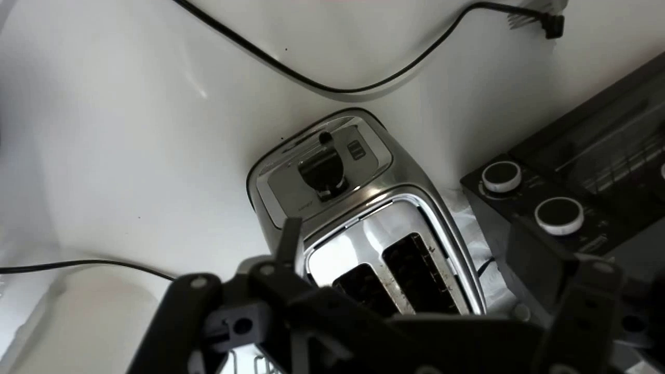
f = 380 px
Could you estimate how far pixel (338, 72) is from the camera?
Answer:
423 mm.
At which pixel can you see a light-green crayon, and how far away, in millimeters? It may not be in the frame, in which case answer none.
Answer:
none
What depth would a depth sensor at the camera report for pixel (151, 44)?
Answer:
368 mm.
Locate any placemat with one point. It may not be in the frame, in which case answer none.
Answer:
none
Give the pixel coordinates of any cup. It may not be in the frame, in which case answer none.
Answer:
none
